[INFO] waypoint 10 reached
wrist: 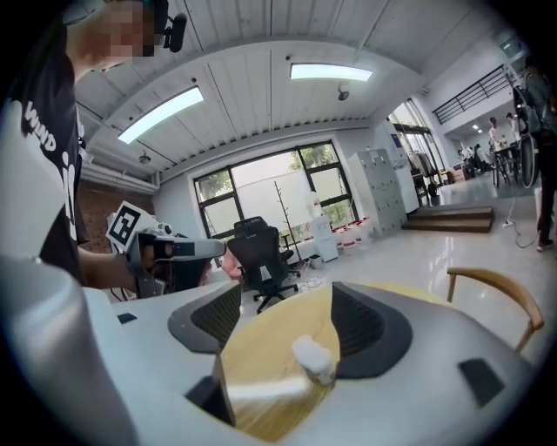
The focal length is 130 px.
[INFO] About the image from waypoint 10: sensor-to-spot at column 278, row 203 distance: 2.93 meters
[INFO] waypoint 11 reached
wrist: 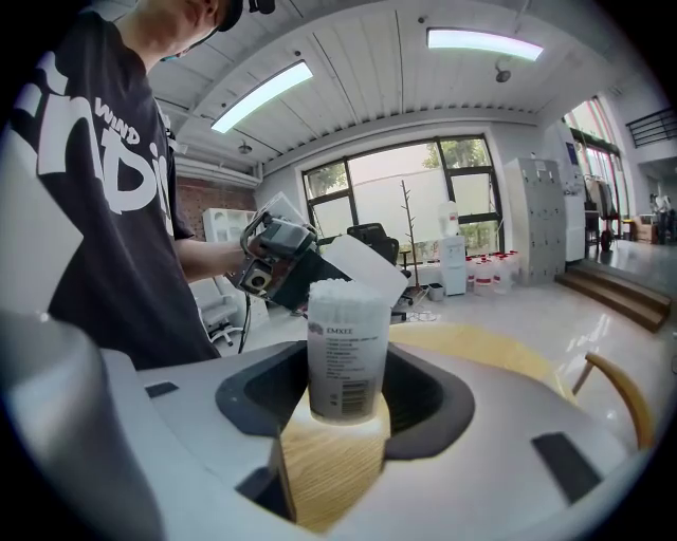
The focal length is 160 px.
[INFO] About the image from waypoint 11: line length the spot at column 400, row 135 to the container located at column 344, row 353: 3.15 meters
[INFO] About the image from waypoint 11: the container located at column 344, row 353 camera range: 0.08 meters
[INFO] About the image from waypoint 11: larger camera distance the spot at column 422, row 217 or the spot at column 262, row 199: the spot at column 262, row 199
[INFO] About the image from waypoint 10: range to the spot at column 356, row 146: 2.75 meters
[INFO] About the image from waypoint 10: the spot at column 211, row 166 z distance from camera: 2.63 meters
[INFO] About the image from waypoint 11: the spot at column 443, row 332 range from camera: 0.40 meters
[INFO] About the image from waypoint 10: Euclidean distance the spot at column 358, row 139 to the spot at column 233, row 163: 3.14 meters
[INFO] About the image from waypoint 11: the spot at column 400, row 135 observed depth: 2.13 meters
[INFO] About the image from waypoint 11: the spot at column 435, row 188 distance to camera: 2.37 meters
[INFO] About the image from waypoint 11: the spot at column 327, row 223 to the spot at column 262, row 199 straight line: 1.54 meters
